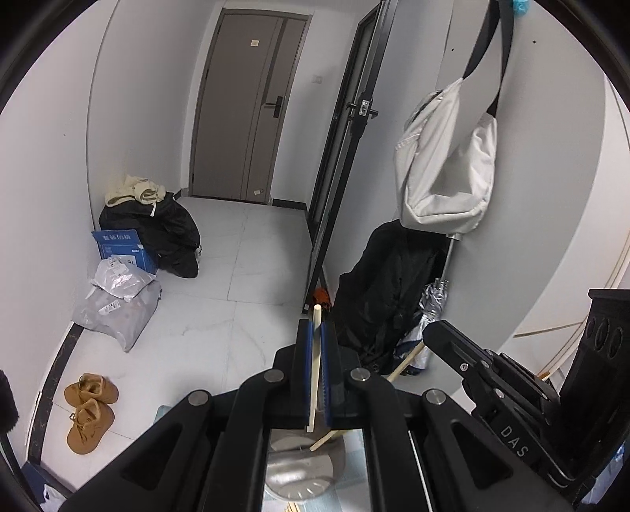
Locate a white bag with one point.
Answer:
(445,166)

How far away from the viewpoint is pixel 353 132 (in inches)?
29.39

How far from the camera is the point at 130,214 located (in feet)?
2.886

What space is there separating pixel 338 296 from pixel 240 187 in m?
1.929

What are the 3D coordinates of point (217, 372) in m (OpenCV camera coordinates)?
(-0.385, 0.412, 0.849)

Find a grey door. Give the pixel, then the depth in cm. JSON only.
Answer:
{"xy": [252, 102], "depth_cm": 178.0}

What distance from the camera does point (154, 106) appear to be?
1080 millimetres

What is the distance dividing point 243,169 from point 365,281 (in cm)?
203.1

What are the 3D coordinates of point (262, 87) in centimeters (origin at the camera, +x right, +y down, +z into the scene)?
(-47.5, -163.0, 170.4)

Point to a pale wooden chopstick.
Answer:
(314, 366)

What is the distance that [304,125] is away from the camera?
1.968 metres

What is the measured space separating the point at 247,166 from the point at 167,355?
6.184 feet

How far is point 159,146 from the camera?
4.553 ft

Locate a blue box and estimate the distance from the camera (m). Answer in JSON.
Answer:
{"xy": [122, 244], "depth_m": 0.897}

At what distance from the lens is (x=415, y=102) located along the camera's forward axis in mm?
592

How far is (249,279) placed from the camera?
1.366 metres

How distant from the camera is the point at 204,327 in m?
1.010

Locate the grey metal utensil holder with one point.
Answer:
(303,469)

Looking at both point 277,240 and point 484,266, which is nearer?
point 484,266

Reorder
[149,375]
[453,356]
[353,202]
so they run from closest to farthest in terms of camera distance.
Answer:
[453,356] < [149,375] < [353,202]

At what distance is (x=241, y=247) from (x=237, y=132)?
1187 mm

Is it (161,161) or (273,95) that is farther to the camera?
(273,95)

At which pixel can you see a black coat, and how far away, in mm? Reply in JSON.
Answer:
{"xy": [386, 292], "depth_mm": 458}
